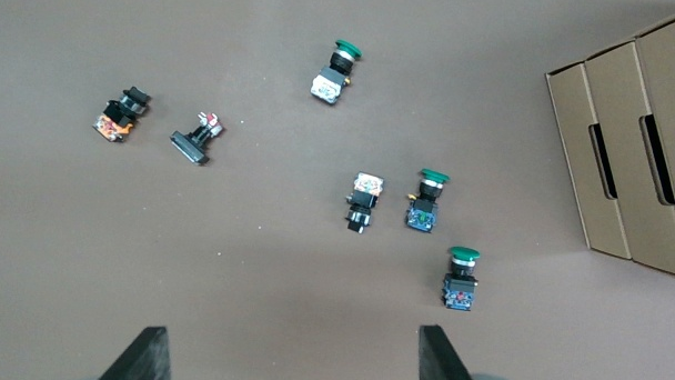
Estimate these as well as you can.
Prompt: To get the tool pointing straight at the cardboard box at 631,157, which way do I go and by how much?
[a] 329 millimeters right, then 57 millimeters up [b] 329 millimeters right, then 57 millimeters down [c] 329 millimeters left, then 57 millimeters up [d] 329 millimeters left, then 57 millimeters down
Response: [a]

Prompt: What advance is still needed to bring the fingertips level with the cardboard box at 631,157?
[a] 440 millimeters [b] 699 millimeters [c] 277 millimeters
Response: [c]

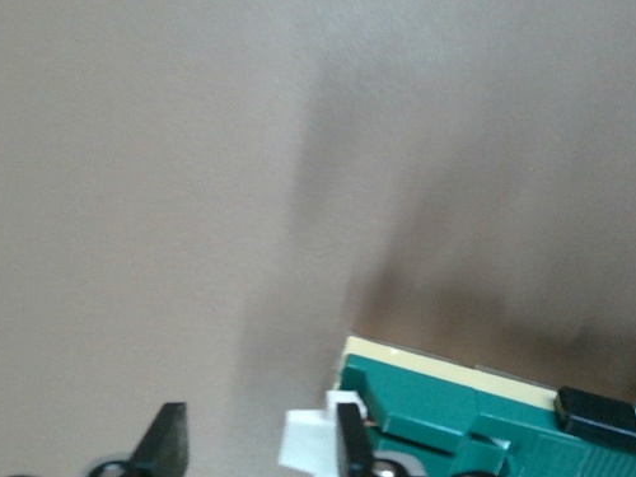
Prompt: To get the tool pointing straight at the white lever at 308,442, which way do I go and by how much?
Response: 17 millimeters right, then 5 millimeters down.

